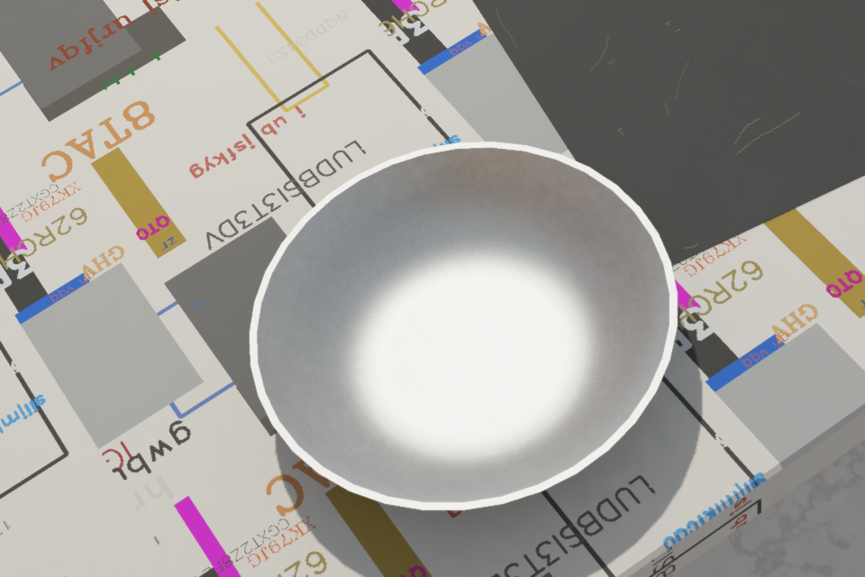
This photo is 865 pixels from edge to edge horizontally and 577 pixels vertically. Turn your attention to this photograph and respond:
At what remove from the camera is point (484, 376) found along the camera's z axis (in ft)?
2.39

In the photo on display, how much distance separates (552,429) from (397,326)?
86 millimetres

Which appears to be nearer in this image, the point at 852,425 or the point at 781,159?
the point at 852,425

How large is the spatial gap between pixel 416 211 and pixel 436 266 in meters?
0.03

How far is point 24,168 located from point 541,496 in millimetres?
309

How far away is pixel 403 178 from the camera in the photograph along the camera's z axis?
2.484ft

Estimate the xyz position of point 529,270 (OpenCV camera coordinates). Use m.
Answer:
(0.042, -0.008, 0.752)

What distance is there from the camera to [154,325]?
2.538 feet

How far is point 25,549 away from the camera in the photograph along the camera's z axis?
0.72 m

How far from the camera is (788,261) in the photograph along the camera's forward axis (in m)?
0.74

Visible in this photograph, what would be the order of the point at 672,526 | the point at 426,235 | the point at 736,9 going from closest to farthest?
the point at 672,526, the point at 426,235, the point at 736,9

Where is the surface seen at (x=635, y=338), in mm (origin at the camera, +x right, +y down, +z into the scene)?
(82, 20, 709)

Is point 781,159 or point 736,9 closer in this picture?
point 781,159

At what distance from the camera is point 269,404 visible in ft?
2.29

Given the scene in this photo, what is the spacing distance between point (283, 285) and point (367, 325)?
0.04 m

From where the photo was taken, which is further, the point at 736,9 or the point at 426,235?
the point at 736,9

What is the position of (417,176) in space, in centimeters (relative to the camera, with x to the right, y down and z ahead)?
(-0.6, -4.8, 75.7)

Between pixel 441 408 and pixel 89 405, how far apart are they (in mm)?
155

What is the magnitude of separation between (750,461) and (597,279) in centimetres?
10.1

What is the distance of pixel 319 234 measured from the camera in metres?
0.75

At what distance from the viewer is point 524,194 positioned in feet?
2.47

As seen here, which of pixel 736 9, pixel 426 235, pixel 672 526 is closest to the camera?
pixel 672 526

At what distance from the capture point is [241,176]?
812 millimetres
